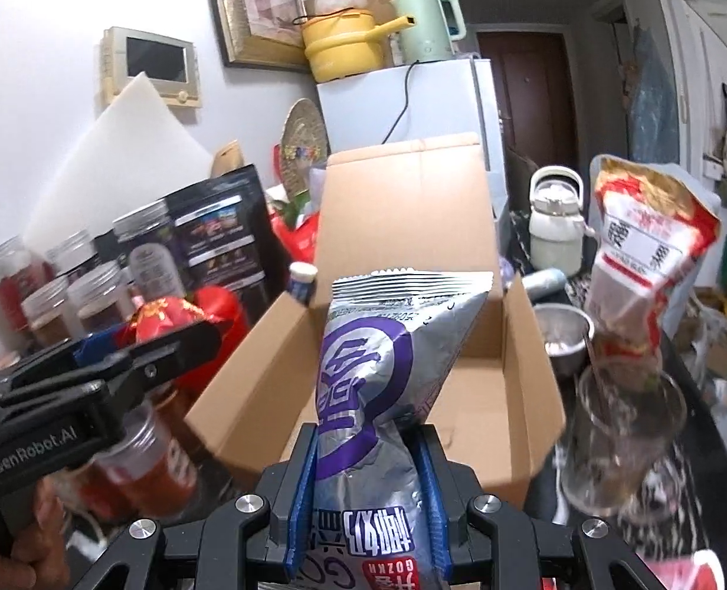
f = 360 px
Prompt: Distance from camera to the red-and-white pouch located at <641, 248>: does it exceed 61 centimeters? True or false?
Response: False.

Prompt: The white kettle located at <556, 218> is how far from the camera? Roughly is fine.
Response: Roughly 53 centimeters.

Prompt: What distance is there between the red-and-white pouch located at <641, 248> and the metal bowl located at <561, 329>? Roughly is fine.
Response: The distance is about 15 centimeters.

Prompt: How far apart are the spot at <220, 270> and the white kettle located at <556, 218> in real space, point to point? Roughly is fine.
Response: Straight line: 51 centimeters.

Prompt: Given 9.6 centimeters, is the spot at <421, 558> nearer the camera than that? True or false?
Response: True.

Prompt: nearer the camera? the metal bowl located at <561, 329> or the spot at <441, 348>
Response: The spot at <441, 348>, by the look of it.

